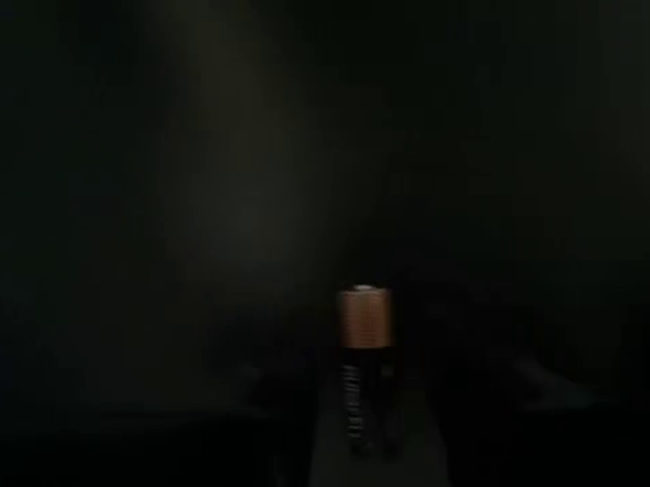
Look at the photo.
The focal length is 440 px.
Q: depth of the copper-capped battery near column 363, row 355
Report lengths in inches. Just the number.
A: 5.0
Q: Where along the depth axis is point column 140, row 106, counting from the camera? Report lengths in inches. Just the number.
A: 5.7
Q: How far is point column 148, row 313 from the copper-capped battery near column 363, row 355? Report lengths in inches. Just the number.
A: 2.8
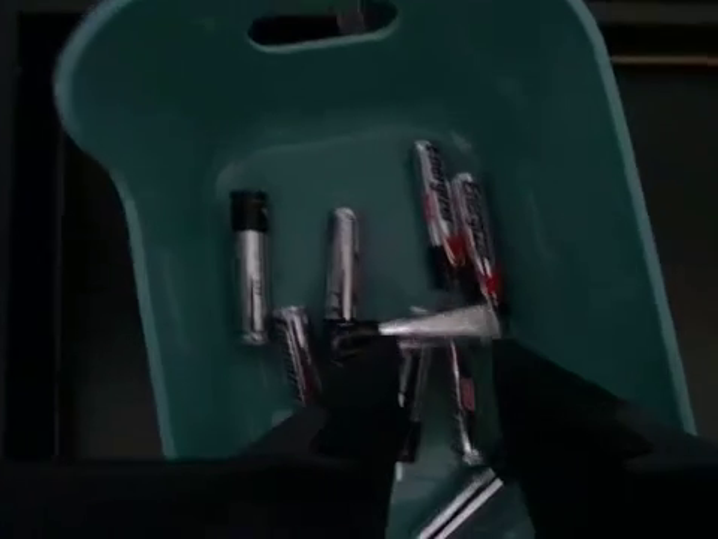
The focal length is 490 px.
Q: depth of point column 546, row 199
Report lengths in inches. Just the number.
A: 4.7
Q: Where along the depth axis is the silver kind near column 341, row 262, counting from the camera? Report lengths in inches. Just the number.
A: 5.5
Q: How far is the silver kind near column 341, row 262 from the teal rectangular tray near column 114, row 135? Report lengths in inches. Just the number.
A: 2.5
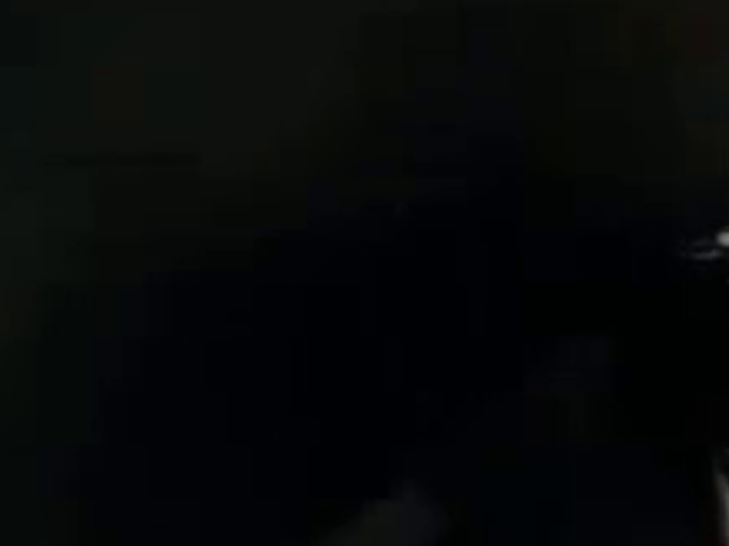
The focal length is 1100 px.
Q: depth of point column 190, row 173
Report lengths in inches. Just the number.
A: 4.2
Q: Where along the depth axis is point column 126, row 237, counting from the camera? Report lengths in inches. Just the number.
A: 4.3
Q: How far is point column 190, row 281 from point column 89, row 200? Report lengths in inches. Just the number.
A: 0.5
